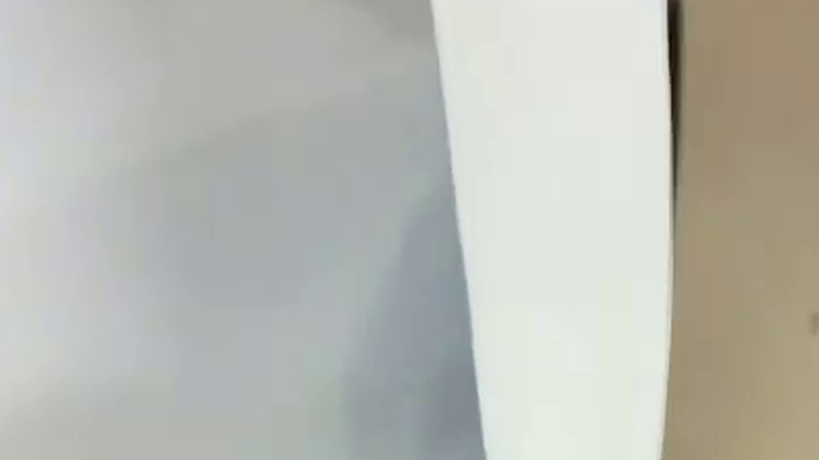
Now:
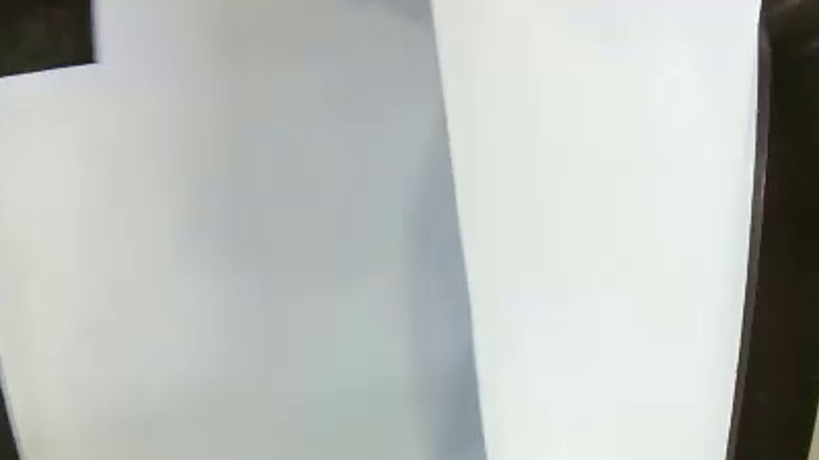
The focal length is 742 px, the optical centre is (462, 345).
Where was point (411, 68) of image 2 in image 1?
[221, 0]
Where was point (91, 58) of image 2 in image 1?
out of view
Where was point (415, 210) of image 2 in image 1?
[219, 132]
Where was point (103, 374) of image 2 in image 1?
out of view
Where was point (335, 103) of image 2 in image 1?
[147, 26]
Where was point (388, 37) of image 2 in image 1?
out of view
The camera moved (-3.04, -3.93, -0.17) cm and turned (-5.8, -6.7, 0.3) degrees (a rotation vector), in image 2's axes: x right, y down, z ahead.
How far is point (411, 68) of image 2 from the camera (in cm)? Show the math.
Same point in image 1: (221, 0)
Lens distortion: too large to triangulate
Depth by eye ≈ 16.7 cm
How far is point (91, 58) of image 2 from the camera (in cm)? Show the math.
Same point in image 1: out of view, so can't triangulate
Depth by eye ≈ 12.7 cm
